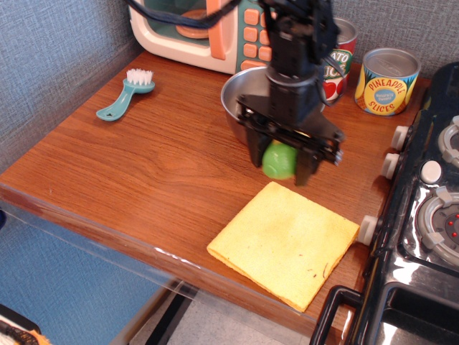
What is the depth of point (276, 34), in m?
0.316
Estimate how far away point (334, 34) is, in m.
0.325
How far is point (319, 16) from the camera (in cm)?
29.2
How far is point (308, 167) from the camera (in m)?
0.375
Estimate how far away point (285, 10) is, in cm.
28.2
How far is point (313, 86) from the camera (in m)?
0.355
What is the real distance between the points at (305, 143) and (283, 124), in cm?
2.6
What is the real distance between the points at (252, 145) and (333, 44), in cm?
11.6
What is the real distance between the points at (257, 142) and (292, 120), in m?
0.049
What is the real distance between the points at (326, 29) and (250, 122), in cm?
11.0
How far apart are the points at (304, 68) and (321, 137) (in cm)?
6.0
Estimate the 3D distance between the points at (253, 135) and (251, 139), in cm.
0.7
